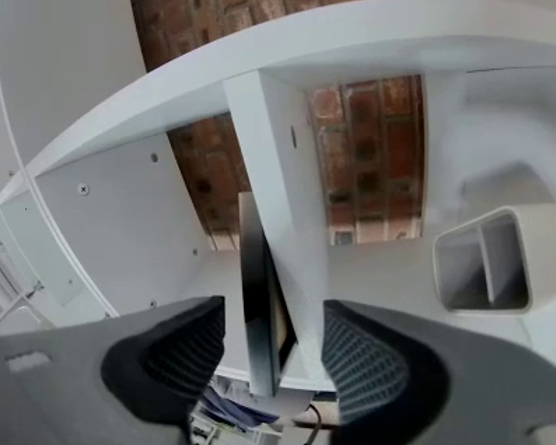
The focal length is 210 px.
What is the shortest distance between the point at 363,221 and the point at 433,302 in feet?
0.775

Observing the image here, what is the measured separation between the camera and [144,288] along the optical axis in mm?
278

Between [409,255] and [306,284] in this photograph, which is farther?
[409,255]

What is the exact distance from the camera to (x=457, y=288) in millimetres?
214

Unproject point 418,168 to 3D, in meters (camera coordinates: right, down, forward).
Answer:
(0.270, -0.098, 0.359)

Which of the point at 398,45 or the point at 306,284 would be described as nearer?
the point at 398,45

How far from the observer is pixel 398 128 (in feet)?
1.077

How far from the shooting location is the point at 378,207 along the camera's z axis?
420mm

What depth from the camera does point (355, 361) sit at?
0.252 ft

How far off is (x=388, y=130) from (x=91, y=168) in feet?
1.509

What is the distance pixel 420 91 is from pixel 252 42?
1.230 feet

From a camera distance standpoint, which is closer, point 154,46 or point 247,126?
point 247,126

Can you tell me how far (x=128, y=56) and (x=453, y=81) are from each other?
1.665ft

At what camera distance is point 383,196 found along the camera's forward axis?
15.96 inches

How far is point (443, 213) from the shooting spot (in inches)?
12.27

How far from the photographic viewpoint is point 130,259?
0.259 meters

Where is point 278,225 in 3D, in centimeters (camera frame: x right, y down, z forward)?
(0.0, 0.2, 10.2)
